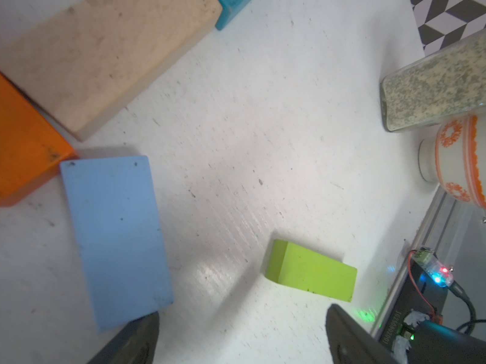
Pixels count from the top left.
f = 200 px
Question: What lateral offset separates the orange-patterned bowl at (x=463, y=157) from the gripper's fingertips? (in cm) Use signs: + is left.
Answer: -21.9

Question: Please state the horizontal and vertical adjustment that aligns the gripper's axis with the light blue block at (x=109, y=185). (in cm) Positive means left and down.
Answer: [4.6, -5.6]

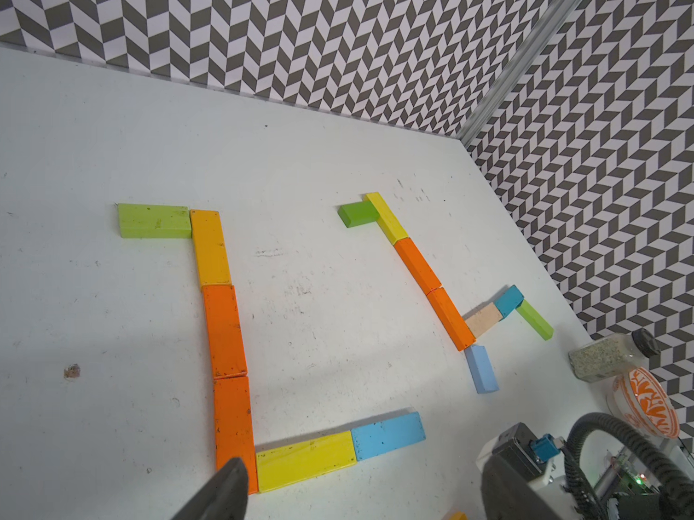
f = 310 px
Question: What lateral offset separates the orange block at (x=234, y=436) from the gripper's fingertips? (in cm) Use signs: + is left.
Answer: 9.5

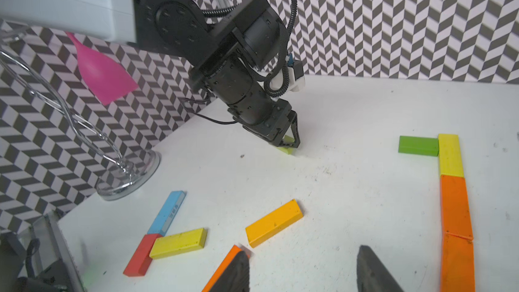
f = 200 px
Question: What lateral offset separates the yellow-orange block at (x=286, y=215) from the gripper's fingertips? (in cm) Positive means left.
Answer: 0.6

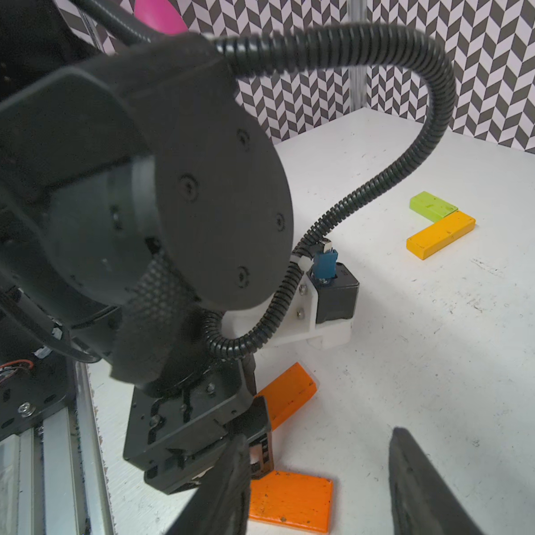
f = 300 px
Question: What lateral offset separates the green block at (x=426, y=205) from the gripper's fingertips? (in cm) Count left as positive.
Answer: -17.5

